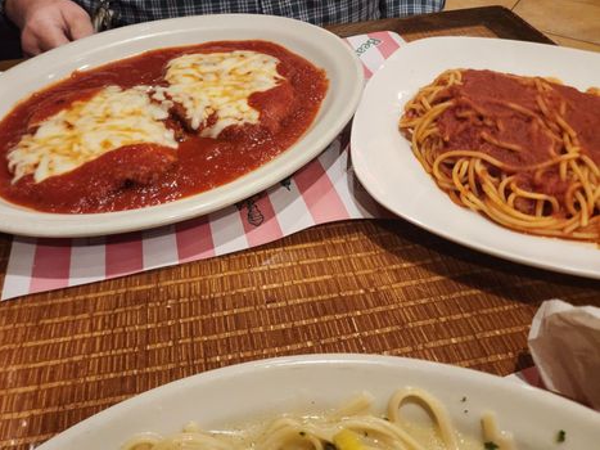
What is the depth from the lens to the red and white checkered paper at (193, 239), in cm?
41.6
